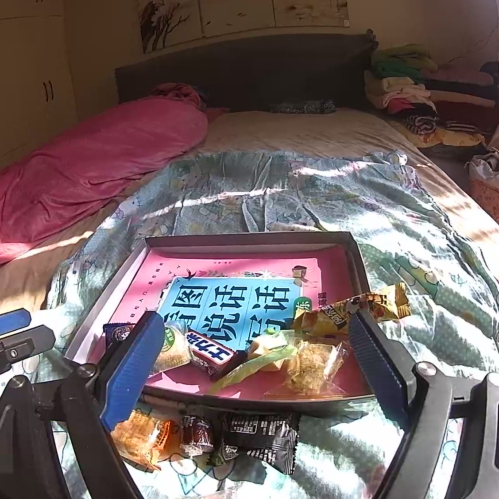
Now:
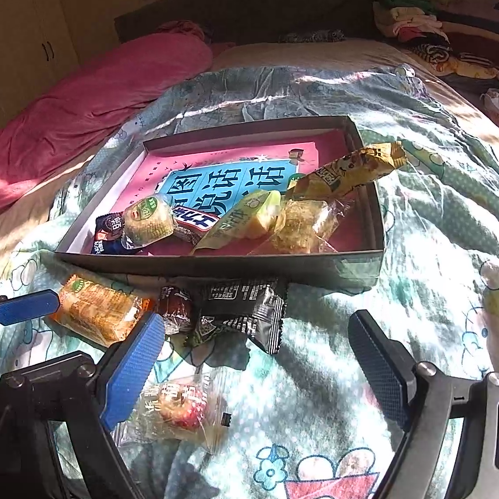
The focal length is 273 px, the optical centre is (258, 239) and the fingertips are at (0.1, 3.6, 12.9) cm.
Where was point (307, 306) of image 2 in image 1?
[316, 435]
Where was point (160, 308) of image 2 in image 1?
[185, 436]
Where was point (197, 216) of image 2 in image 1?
[211, 347]
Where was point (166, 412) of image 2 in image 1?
out of view
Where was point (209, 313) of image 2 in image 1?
[232, 443]
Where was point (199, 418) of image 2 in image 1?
out of view
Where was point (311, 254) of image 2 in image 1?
[322, 400]
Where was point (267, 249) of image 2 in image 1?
[283, 392]
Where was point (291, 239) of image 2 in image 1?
[304, 383]
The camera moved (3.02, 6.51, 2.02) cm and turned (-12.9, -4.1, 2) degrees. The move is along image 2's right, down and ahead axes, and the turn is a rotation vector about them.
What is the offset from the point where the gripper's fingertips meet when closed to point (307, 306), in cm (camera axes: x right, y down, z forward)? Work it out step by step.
Same point in image 1: (316, 435)
Lens distortion: too large to triangulate
Depth by eye ≈ 17.5 cm
Right of the camera ≈ 3.3 cm
Down from the camera ≈ 4.4 cm
Offset = (right, down, depth) - fingertips = (3.3, 4.4, 17.5) - (0.1, 3.6, 12.9) = (3.2, 0.8, 4.6) cm
Between the fingers? no
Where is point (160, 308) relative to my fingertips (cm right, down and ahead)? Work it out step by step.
Same point in image 1: (185, 436)
Lens distortion: too large to triangulate
Depth by eye ≈ 17.9 cm
Right of the camera ≈ -6.8 cm
Down from the camera ≈ 4.9 cm
Offset = (right, down, depth) - fingertips = (-6.8, 4.9, 17.9) - (0.1, 3.6, 12.9) = (-6.9, 1.3, 5.0) cm
Between the fingers? no
